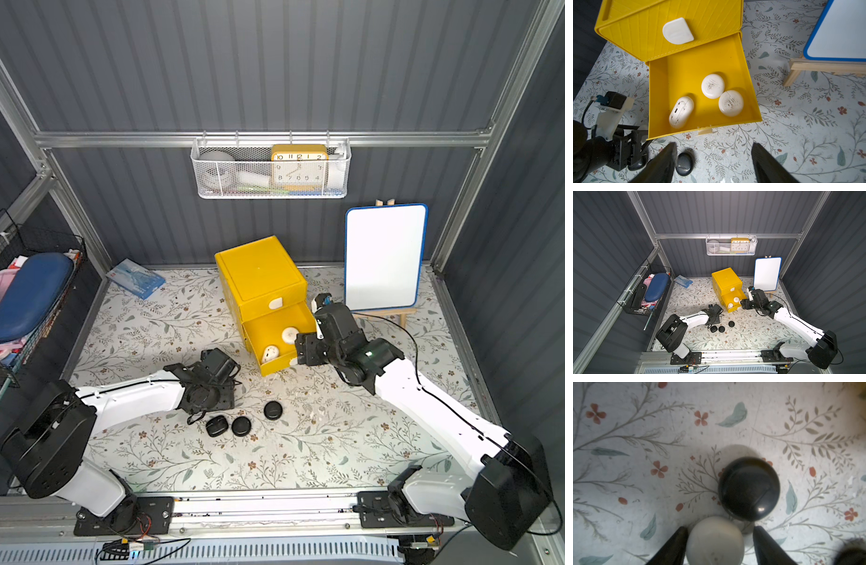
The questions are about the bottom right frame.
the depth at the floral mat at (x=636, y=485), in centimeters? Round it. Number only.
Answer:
9
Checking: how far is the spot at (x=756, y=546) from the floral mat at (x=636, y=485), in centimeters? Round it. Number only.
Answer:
12
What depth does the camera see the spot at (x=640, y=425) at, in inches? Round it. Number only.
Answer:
3
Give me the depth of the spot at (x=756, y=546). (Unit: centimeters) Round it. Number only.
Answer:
9
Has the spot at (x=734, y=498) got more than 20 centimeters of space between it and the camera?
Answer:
nope
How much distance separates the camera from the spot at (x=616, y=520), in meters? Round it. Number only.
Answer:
0.09
